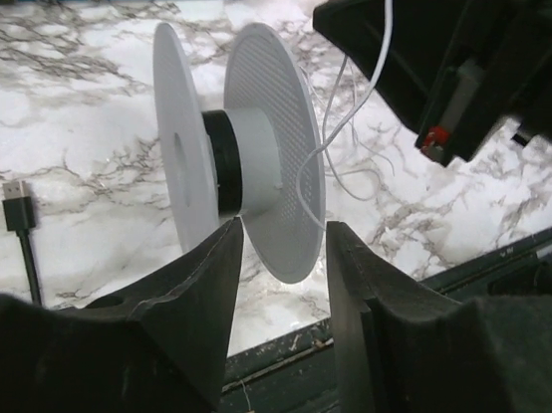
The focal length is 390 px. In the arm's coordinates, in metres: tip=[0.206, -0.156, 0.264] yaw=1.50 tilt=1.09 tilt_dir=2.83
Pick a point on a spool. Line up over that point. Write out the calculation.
Spool: at (251, 173)
Going straight down, the gripper lands at: (190, 240)
Offset right in the picture ≈ 0.019 m
Offset up in the picture ≈ 0.043 m
Picture right, in the arm's axes = (cos(yaw), sin(yaw)) = (cos(1.50), sin(1.50)) = (0.071, 0.997)
Picture up, in the arm's axes = (-sin(yaw), cos(yaw)) = (-0.997, 0.071)
Move = offset right * picture right + offset up * picture up = 0.019 * (0.071, 0.997) + 0.043 * (-0.997, 0.071) = (-0.042, 0.022) m
New position = tip + move = (0.206, -0.156) + (-0.042, 0.022) = (0.164, -0.134) m
Length of the move = sqrt((-0.042)^2 + 0.022^2) = 0.047 m
Lined up already (within 0.02 m)? 0.047 >= 0.02, so no
